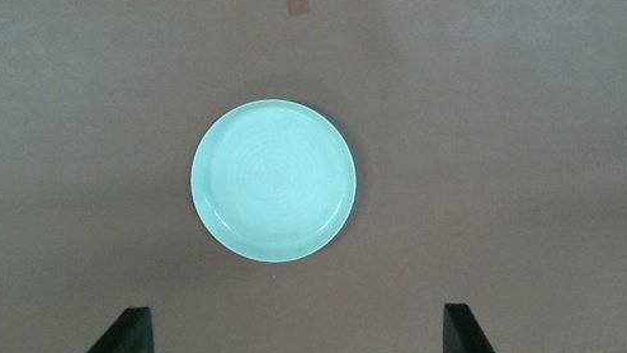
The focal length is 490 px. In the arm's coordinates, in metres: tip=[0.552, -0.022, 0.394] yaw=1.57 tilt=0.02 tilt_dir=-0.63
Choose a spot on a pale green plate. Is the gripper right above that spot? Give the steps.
Pale green plate: at (274, 180)
Going straight down, the gripper lands at: (327, 147)
Offset right in the image ≈ -0.060 m
Offset up in the image ≈ -0.039 m
Image right, in the arm's axes = (cos(yaw), sin(yaw)) = (cos(1.57), sin(1.57)) = (0.001, 1.000)
Image up, in the arm's axes = (-sin(yaw), cos(yaw)) = (-1.000, 0.001)
Move = offset right × image right + offset up × image up = -0.060 × (0.001, 1.000) + (-0.039) × (-1.000, 0.001) = (0.039, -0.060) m
New position = tip + move = (0.552, -0.022) + (0.039, -0.060) = (0.591, -0.082) m
Distance to move = √(0.039² + (-0.060)²) = 0.072 m
Lined up (within 0.02 m)? 0.072 ≥ 0.02, so no
